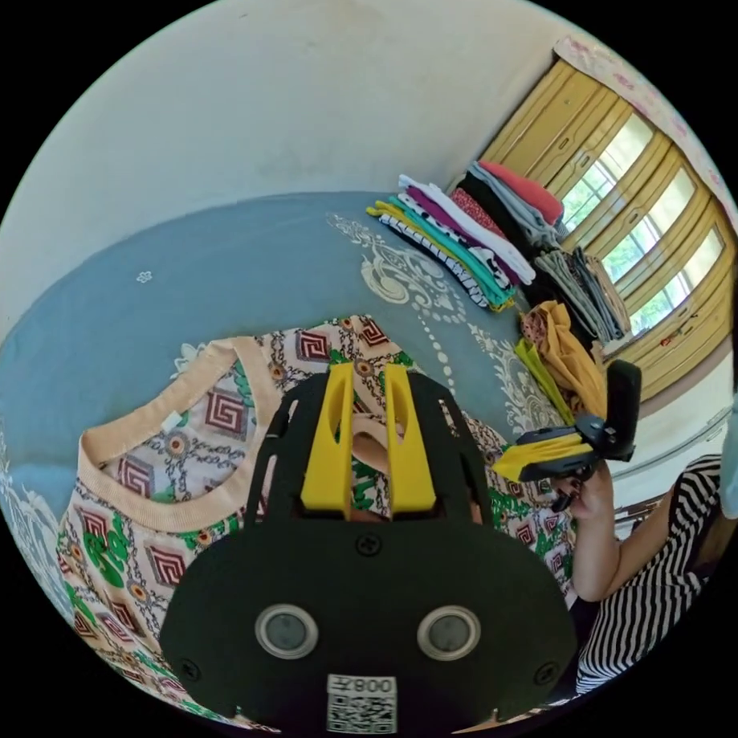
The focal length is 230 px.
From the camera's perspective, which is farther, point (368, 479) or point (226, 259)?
point (226, 259)

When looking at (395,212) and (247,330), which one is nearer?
(247,330)

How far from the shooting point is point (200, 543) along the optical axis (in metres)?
0.15

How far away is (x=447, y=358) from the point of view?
42.4cm

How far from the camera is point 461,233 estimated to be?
509 millimetres

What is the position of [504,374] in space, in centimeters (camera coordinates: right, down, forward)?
(32.1, 1.2, 47.8)

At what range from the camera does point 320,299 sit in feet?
1.20

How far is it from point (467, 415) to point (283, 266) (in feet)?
1.40

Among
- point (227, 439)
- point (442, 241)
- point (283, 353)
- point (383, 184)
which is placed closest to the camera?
point (227, 439)

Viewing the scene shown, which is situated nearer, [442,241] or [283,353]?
[283,353]

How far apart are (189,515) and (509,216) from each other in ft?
4.32

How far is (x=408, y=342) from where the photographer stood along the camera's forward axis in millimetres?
402

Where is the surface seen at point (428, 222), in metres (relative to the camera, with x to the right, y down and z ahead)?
(0.165, -0.408, 0.539)

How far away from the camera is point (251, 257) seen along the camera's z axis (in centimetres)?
34.7

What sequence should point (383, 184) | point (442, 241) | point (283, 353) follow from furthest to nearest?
point (383, 184) > point (442, 241) > point (283, 353)

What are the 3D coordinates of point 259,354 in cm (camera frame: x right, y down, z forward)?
(-13.8, -1.9, 26.5)

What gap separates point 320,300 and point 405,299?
0.19m

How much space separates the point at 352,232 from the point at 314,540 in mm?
609

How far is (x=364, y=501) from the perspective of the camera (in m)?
0.24

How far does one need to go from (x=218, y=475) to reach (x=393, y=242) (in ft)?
2.12

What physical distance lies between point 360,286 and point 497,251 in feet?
1.27

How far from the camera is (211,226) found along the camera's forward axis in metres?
0.34

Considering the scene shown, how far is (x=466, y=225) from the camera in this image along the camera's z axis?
50.1cm
